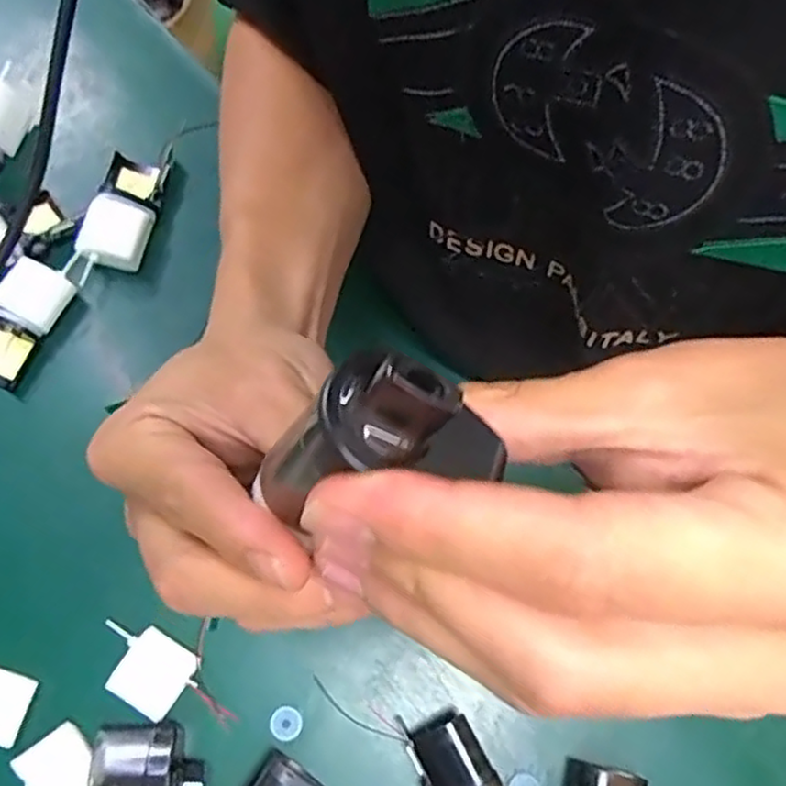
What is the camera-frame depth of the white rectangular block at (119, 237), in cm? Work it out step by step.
Edges: (126, 196), (102, 266)
True size across the line of sight ≈ 4.5 cm
Size in pixels = √((126 − 102)² + (266 − 196)²) = 74 px
Focal length ≈ 690 px
Depth = focal length × true size / size in pixels = 690 × 4.5 / 74 = 42.0 cm
